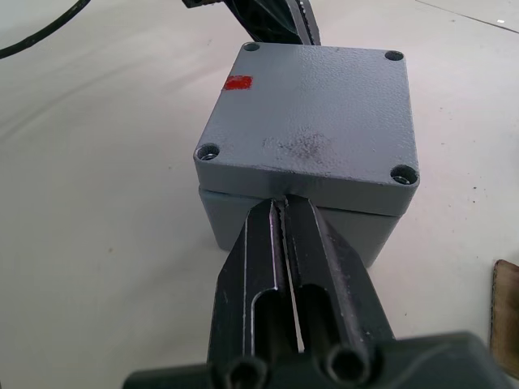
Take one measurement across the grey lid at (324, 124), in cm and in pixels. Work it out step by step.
Actual span ~ 6.7 cm
Endpoints: (213, 109), (414, 137)
Span in the image = sqrt((414 - 213)**2 + (137 - 109)**2) = 203 px
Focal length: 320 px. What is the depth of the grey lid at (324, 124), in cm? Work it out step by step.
Depth = focal length * actual span / span in the image = 320 * 6.7 / 203 = 10.6 cm
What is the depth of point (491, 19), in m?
0.31
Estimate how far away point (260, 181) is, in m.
0.10
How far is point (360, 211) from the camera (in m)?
0.10
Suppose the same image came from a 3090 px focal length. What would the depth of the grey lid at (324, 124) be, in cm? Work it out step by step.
Depth = focal length * actual span / span in the image = 3090 * 6.7 / 203 = 102.0 cm
